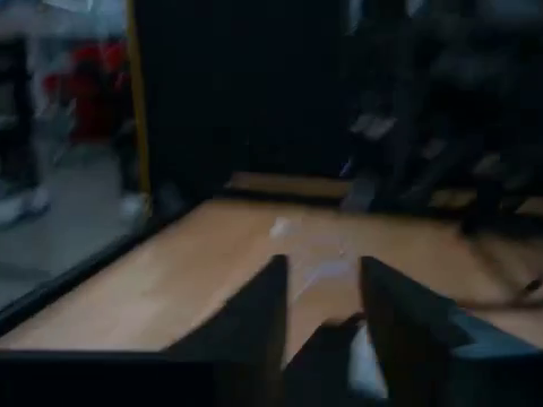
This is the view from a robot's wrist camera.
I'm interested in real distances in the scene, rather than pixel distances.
Estimate the distance that separates the spot at x=468, y=224 and the spot at x=157, y=217. Tell me briefly. -> About 0.519 m apart.
How much further from the lens than the spot at x=316, y=50 is the spot at x=85, y=110? Tell me briefly. -> 2.399 m behind.
How far away from the viewer does the spot at x=468, y=224 sit? Answer in a sentence. -> Its depth is about 0.580 m.
Say how much deeper the spot at x=55, y=106 sits than the spot at x=157, y=217. Tell me briefly. -> Looks like 2.886 m.
Is the spot at x=419, y=241 in front of the spot at x=17, y=77, as seen from the camera? (yes/no) -> yes
